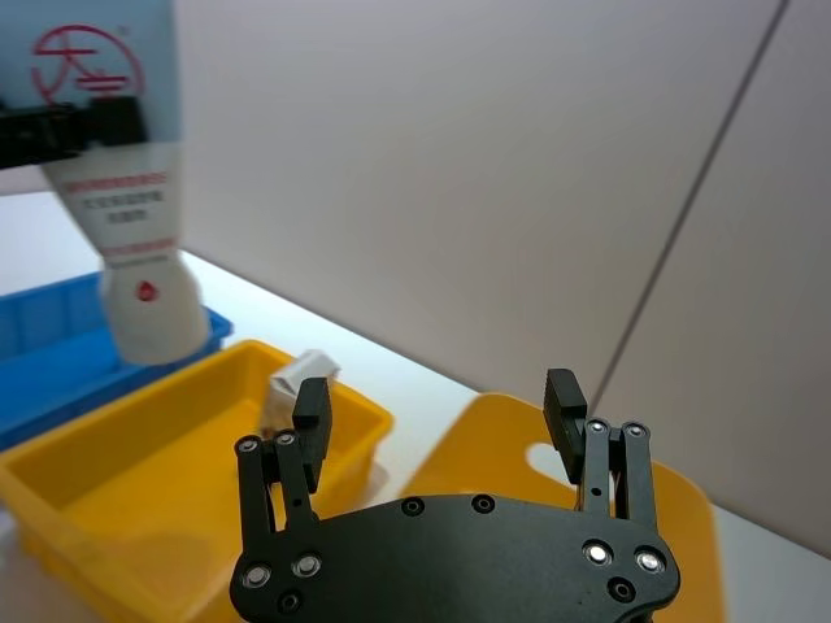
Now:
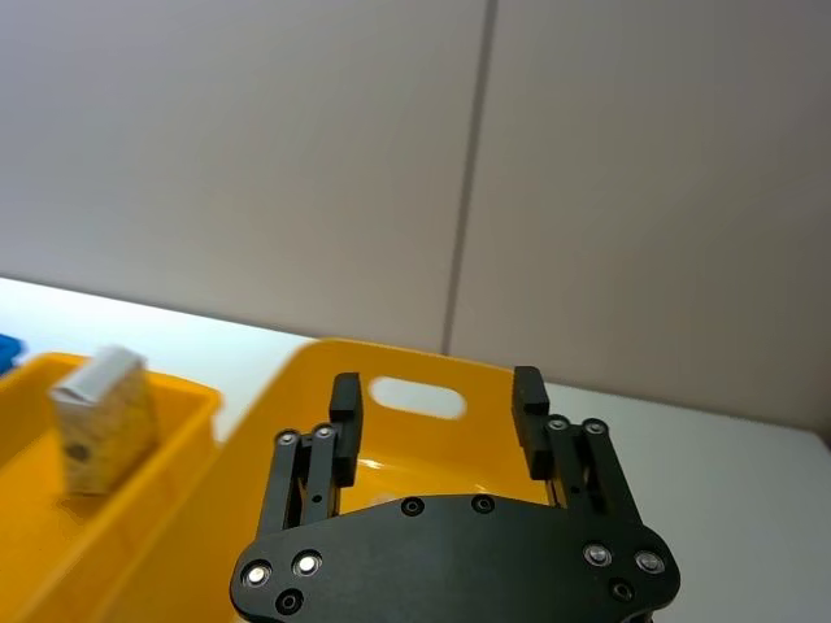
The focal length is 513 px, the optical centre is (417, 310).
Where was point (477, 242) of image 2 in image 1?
[648, 333]
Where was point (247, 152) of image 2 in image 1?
[450, 203]
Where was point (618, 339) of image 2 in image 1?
[775, 468]
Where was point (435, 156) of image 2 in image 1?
[630, 245]
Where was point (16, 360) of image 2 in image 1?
[225, 339]
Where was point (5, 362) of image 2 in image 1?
[217, 339]
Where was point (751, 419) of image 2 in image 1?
out of view
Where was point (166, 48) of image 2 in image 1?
[408, 102]
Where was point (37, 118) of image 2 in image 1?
[279, 138]
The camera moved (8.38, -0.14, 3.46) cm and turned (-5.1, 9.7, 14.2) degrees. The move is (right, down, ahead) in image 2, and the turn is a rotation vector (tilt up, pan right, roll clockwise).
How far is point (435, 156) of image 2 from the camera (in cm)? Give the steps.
In image 1: (630, 245)
Lens distortion: small
With the camera's turn undone = (630, 245) rotated by (5.1, -9.7, -14.2) degrees = (511, 164)
Parallax in x = 511 − 435 = 76 px
Pixels from centre = 511 − 417 = 94 px
Depth = (focal length × move right − pixels from centre × move ahead) / parallax = (513 × 8.38 − 94 × 3.46) / 76 = (4298.94 − 325.24) / 76 = 3973.7 / 76 = 52.3 cm
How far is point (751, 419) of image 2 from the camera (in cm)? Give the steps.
In image 1: out of view, so can't triangulate
Depth ≈ 60.6 cm
